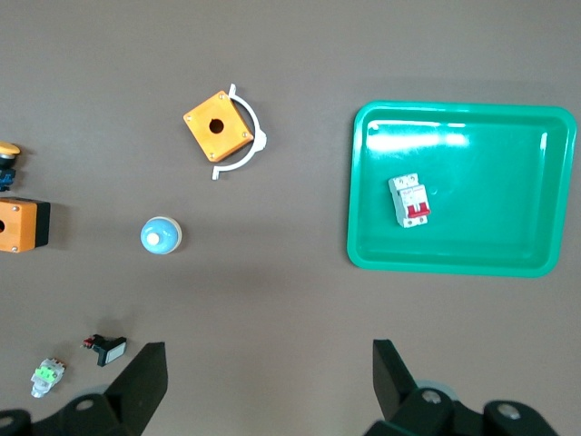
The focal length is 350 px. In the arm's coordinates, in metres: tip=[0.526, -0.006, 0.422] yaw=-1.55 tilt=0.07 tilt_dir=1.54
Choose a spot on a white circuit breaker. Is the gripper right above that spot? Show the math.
White circuit breaker: at (410, 199)
Going straight down, the gripper lands at: (300, 226)
Error right in the image: about 0.161 m
Error up in the image: about 0.047 m
Image right, in the arm's axes = (cos(yaw), sin(yaw)) = (cos(-1.55), sin(-1.55)) = (0.021, -1.000)
Image up, in the arm's axes = (-sin(yaw), cos(yaw)) = (1.000, 0.021)
Move = error right * image right + error up * image up = 0.161 * (0.021, -1.000) + 0.047 * (1.000, 0.021) = (0.050, -0.160) m
Target = tip + move = (0.526, -0.006) + (0.050, -0.160) = (0.576, -0.166) m
Length of the move = sqrt(0.050^2 + (-0.160)^2) = 0.168 m
Lined up (within 0.02 m)? 0.168 >= 0.02, so no
